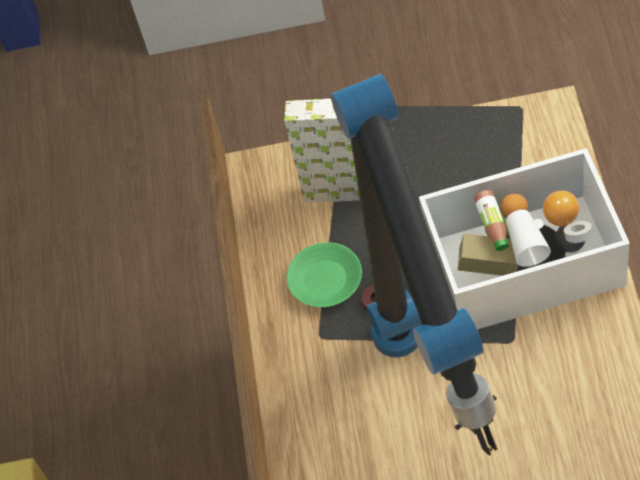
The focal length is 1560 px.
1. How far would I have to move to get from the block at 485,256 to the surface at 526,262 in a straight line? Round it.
0.1 m
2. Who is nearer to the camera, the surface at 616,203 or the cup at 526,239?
the cup at 526,239
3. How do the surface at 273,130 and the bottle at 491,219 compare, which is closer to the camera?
the bottle at 491,219
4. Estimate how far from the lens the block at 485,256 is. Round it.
3.3 m
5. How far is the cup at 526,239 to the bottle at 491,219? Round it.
0.1 m
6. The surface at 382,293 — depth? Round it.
3.2 m
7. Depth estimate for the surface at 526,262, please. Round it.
3.3 m
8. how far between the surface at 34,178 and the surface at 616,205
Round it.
1.8 m
